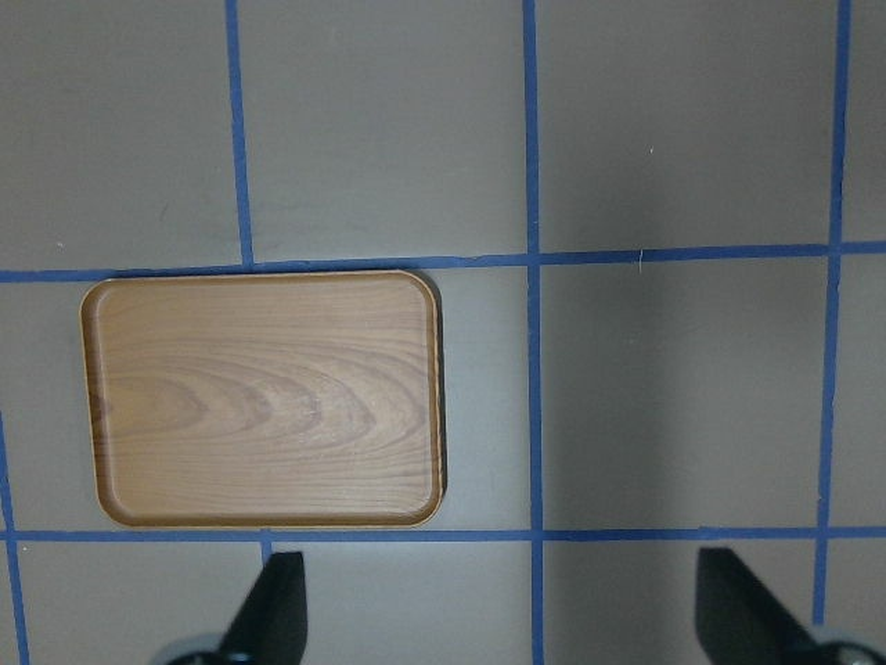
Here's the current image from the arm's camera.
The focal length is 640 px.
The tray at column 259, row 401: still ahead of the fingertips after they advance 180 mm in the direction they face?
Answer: yes
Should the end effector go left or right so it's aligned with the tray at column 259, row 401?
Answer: left
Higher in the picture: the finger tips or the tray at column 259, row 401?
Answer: the tray at column 259, row 401
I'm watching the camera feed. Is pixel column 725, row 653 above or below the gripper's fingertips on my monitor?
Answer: below
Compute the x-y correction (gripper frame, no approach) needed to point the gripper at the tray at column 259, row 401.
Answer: 176 mm left / 42 mm down
